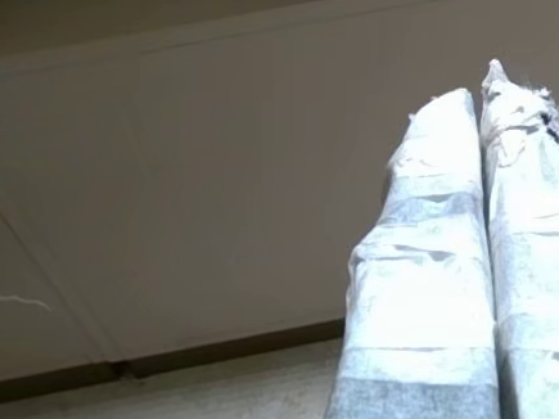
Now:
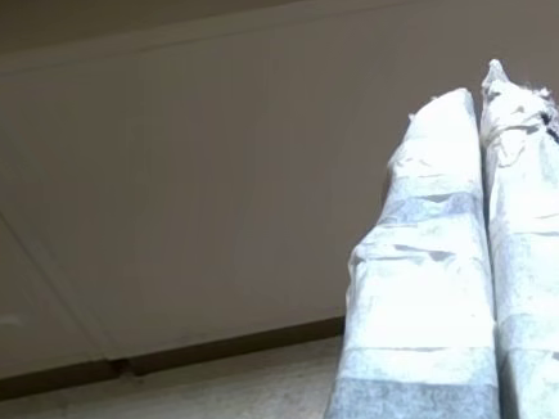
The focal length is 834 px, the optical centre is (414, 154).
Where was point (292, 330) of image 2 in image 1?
[292, 333]
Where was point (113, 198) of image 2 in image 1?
[115, 200]
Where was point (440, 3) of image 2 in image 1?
[440, 5]
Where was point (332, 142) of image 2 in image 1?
[333, 144]
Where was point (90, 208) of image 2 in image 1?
[92, 210]
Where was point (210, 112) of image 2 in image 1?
[211, 114]
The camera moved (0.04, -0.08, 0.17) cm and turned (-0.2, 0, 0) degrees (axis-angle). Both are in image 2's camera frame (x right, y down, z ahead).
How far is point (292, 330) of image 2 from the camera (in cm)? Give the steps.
In image 1: (292, 333)
Lens distortion: small
Corrected for the turn = (292, 333) rotated by (0.2, 0, 0) degrees = (292, 330)
Parallax in x = 292 - 292 = 0 px, too small to triangulate
Depth by eye ≈ 77.8 cm
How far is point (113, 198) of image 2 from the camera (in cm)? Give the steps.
In image 1: (115, 200)
Lens distortion: small
Corrected for the turn = (115, 200) rotated by (0.2, 0, 0) degrees = (115, 197)
Parallax in x = 115 - 113 = 2 px, too small to triangulate
Depth by eye ≈ 59.6 cm
